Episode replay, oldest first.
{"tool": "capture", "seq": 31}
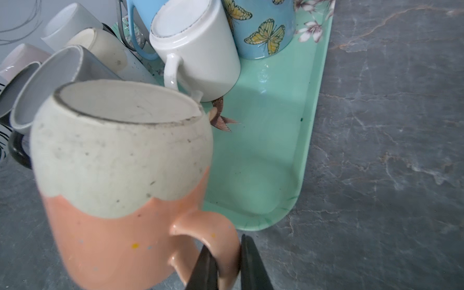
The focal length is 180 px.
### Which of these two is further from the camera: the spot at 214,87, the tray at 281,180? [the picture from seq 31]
spot at 214,87

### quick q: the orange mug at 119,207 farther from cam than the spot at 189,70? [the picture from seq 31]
No

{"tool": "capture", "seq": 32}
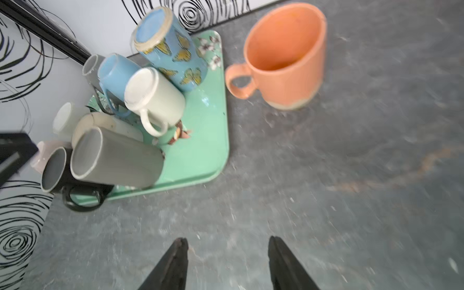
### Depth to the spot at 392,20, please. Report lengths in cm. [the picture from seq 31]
19.6

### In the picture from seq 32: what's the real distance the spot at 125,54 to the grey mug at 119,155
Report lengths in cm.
48.0

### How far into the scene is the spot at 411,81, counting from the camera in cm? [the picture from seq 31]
16.5

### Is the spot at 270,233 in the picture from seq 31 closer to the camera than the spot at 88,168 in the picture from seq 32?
Yes

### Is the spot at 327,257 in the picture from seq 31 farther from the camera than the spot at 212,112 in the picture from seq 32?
No

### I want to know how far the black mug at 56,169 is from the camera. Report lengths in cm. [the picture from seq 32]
30.9

